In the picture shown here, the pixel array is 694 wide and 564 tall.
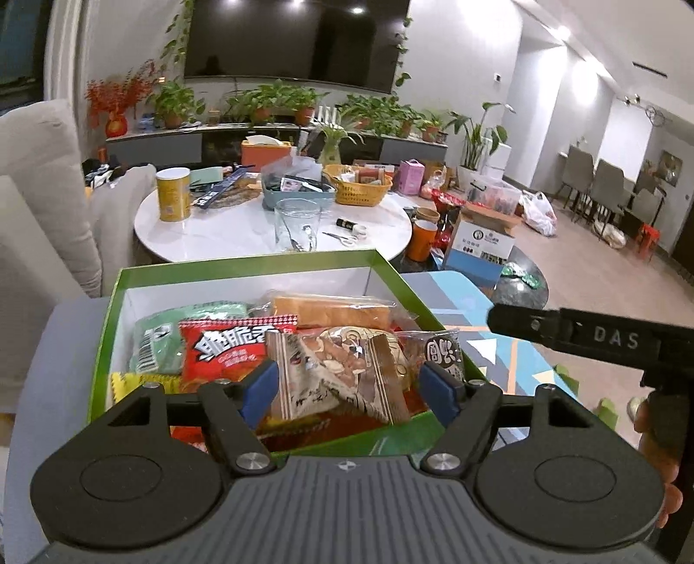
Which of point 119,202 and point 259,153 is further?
point 259,153

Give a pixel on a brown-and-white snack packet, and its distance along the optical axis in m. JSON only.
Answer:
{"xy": [342, 372], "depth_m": 0.207}

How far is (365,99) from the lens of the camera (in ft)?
7.222

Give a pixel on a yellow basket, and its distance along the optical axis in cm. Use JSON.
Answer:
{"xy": [356, 188], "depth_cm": 86.8}

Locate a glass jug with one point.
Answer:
(297, 223)

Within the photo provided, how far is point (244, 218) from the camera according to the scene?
0.763 m

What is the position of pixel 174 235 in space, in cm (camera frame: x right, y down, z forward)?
(-38.4, -12.4, 64.8)

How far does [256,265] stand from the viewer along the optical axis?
318mm

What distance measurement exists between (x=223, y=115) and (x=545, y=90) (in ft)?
12.496

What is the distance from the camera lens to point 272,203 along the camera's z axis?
2.586 feet

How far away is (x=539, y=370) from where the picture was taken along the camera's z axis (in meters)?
0.336

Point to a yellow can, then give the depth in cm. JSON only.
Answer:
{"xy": [174, 193], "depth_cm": 66.2}

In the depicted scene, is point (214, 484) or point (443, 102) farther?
point (443, 102)

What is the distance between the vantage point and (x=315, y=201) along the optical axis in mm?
767

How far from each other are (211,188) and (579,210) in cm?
463.4

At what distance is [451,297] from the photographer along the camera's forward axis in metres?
0.435

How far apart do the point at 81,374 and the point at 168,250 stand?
1.385 ft

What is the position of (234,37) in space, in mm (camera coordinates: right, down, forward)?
(-755, -1706, 1598)

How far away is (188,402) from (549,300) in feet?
6.304

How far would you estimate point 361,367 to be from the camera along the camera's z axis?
0.716 feet

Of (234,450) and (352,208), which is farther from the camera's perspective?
(352,208)
